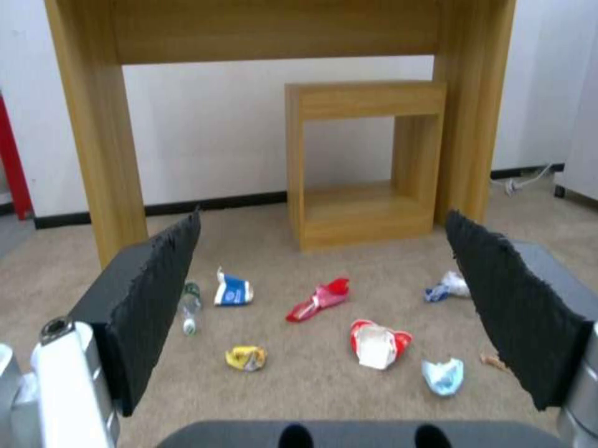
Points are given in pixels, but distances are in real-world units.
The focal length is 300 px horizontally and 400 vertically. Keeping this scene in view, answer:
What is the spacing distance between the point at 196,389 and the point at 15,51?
142.6 cm

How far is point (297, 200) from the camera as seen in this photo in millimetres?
1225

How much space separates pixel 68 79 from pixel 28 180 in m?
0.926

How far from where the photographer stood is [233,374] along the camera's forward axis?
0.733 m

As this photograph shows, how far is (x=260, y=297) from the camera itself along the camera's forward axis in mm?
978

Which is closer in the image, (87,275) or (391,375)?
(391,375)

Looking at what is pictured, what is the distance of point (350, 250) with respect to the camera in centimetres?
120.6

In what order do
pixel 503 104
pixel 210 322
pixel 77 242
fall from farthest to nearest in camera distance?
pixel 503 104 → pixel 77 242 → pixel 210 322

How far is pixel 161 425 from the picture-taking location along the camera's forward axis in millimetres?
630

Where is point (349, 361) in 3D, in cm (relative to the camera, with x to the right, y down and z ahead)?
(12.5, 26.1, 75.4)

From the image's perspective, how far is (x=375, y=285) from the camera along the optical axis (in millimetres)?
1009

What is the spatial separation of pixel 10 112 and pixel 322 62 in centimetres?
145.0

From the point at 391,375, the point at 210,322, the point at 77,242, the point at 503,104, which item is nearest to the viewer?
the point at 391,375

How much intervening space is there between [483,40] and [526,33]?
0.921 meters

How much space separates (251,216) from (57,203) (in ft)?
3.110

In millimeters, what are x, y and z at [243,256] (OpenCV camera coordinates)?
(-224, 97, 1185)

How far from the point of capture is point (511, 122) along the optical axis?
177.5cm

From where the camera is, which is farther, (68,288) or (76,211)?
(76,211)

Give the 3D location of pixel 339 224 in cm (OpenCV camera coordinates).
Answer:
(16.3, 0.3, 121.7)

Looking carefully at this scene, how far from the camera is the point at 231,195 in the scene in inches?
62.88

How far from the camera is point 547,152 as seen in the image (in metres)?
1.870

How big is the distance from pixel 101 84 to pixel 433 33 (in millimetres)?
1289
